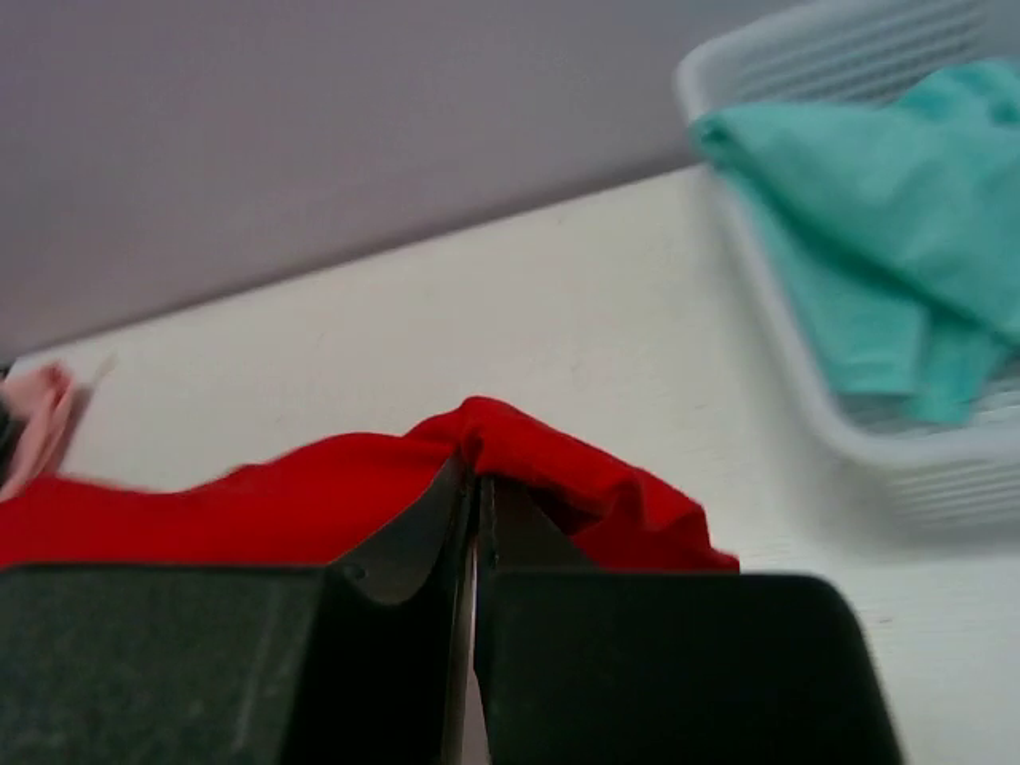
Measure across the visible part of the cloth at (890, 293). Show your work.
True size ≈ 18.3 cm
Edges: (856, 105), (912, 414)
Size in the image = √((912 − 856)² + (414 − 105)²) = 314 px
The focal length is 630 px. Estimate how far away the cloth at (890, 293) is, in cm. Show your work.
Depth = focal length × true size / size in the image = 630 × 18.3 / 314 = 36.7 cm
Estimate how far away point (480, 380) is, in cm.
49.8
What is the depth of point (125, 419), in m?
0.612
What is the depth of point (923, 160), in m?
0.344
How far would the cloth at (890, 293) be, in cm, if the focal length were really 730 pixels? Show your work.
Depth = focal length × true size / size in the image = 730 × 18.3 / 314 = 42.5 cm
